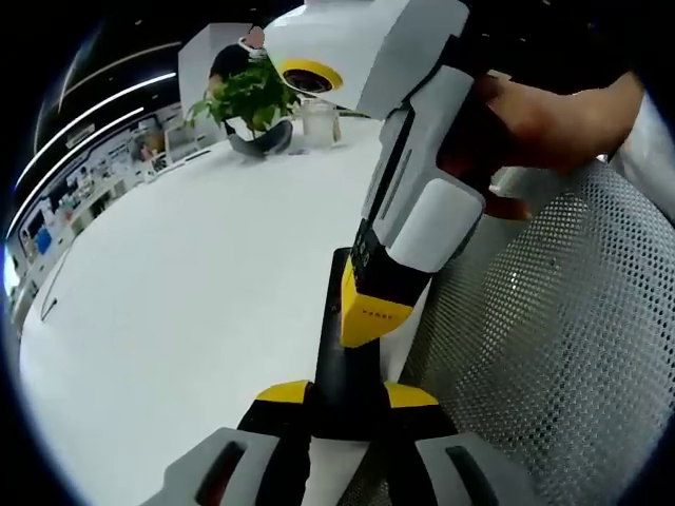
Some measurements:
### Less than 200 mm from the camera: is that where the potted plant located at <250, 100> is?
(A) Yes
(B) No
(B)

### Less than 100 mm from the camera: is that where the white table located at <190, 285> is?
(A) Yes
(B) No
(B)

### Less than 200 mm from the camera: is that where the long black remote control located at <349, 385> is?
(A) Yes
(B) No
(A)

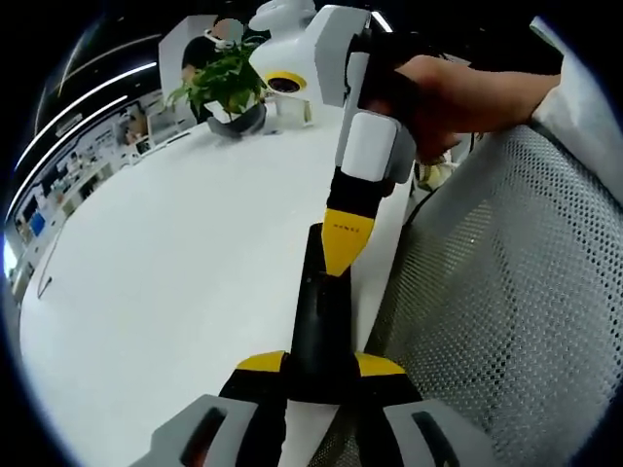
### Less than 300 mm from the camera: is that where the white bench located at <174, 272> is?
(A) No
(B) Yes
(B)

### Less than 60 mm from the camera: is that where the slim black plastic bar located at <320, 321> is?
(A) No
(B) Yes
(A)

### Less than 1000 mm from the camera: is that where the dark pot located at <240, 123> is?
(A) Yes
(B) No
(A)

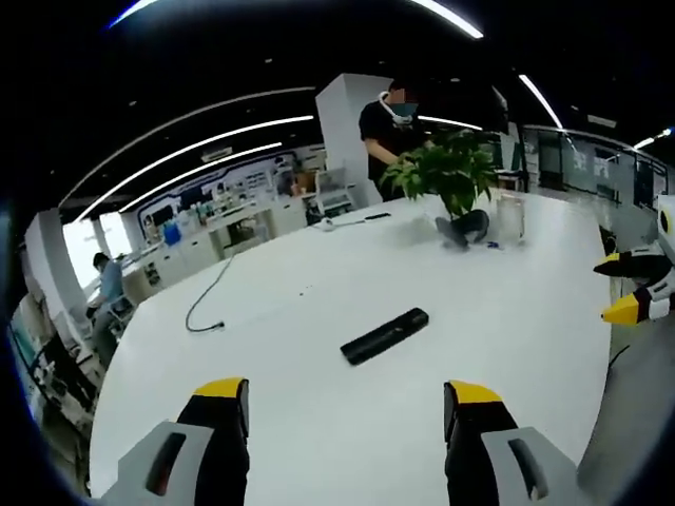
### Less than 480 mm from the camera: is that where the black remote located at <384, 335> is?
(A) No
(B) Yes
(B)

### Less than 450 mm from the camera: is that where the point at <268, 425> is?
(A) No
(B) Yes
(B)

### Less than 710 mm from the camera: is that where the point at <320, 313> is?
(A) Yes
(B) No
(A)

